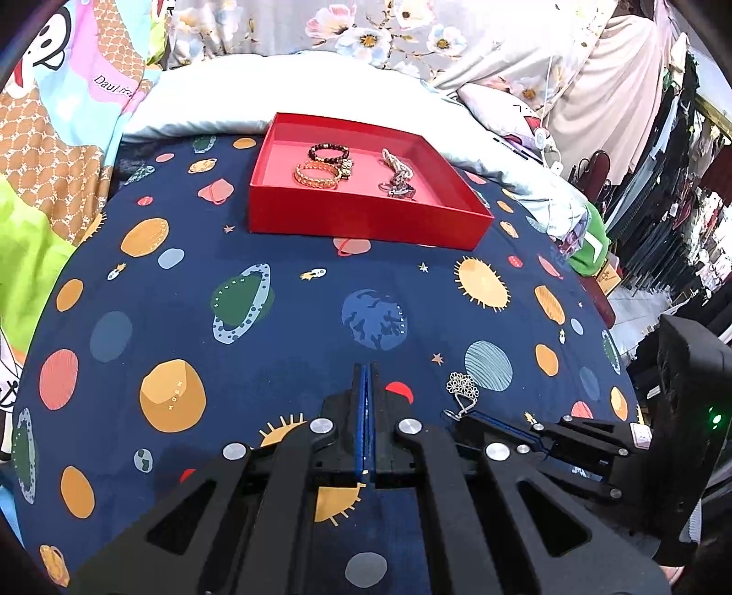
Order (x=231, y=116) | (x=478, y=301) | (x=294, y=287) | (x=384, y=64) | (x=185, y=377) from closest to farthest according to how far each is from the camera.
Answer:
(x=185, y=377) < (x=294, y=287) < (x=478, y=301) < (x=231, y=116) < (x=384, y=64)

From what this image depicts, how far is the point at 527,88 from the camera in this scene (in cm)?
88.2

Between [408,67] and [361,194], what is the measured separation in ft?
3.77

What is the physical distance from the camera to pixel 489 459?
0.203 ft

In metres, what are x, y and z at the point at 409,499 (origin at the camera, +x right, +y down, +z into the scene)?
(0.026, 0.121, 0.136)

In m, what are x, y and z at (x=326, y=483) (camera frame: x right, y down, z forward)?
(-0.011, 0.053, 0.068)

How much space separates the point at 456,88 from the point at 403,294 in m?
1.23

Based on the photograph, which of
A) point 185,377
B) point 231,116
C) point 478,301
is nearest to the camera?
point 185,377

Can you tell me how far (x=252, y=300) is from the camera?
194mm

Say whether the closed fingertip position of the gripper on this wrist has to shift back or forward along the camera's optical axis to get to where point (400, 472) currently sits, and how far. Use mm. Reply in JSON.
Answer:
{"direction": "back", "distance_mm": 65}

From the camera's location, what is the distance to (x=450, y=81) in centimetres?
93.4

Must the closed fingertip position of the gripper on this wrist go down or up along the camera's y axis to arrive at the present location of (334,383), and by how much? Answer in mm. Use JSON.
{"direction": "down", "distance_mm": 20}

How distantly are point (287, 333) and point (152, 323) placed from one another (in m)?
0.10

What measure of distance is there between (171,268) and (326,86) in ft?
2.16

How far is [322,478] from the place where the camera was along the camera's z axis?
0.07 meters

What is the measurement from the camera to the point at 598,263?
102.3cm

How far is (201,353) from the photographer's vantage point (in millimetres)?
158

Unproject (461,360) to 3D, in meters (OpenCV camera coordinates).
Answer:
(0.076, 0.050, 0.211)

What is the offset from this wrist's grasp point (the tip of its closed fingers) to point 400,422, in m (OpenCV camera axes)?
(0.011, 0.004, -0.050)

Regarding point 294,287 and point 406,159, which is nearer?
point 294,287

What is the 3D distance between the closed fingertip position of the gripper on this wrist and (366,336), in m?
0.07

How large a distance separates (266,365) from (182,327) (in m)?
0.07

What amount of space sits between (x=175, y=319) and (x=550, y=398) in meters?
0.32

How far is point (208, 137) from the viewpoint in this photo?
1.122ft

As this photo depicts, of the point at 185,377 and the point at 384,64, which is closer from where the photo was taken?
the point at 185,377

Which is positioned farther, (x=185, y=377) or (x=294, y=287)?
(x=294, y=287)

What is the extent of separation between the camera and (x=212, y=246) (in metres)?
0.21
